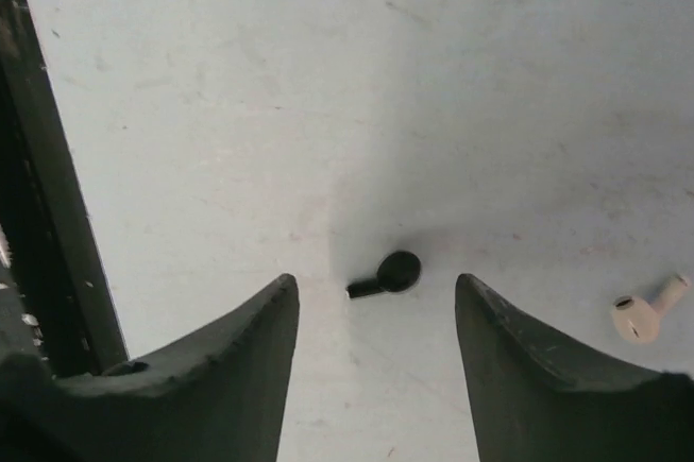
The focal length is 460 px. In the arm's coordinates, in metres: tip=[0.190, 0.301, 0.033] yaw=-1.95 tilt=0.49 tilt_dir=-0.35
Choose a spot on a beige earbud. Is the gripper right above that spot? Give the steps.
Beige earbud: at (637, 314)
Where the gripper would land: (376, 250)
Error right in the picture ≈ 0.099 m
Error up in the picture ≈ -0.023 m
Picture right, in the arm's axes = (cos(yaw), sin(yaw)) = (cos(-1.95), sin(-1.95)) = (-0.370, -0.929)
Picture up, in the arm's axes = (-sin(yaw), cos(yaw)) = (0.929, -0.370)
Move = error right * picture right + error up * picture up = 0.099 * (-0.370, -0.929) + (-0.023) * (0.929, -0.370) = (-0.058, -0.083) m
New position = tip + move = (0.190, 0.301) + (-0.058, -0.083) = (0.132, 0.218) m
Distance to move = sqrt((-0.058)^2 + (-0.083)^2) = 0.101 m
Lined up (within 0.02 m)? 0.101 >= 0.02, so no
